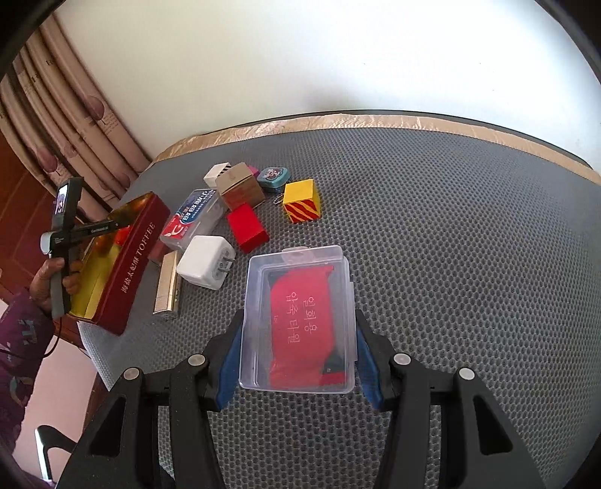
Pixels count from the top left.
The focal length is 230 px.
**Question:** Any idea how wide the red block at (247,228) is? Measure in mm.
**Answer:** 30 mm

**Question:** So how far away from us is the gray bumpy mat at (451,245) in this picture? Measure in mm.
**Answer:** 154 mm

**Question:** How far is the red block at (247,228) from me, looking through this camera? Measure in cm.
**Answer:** 22.5 cm

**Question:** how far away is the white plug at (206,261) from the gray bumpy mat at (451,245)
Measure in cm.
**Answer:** 21.1 cm

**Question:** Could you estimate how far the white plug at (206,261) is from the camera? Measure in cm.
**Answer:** 20.0 cm

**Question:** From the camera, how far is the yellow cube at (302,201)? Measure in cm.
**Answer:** 20.5 cm

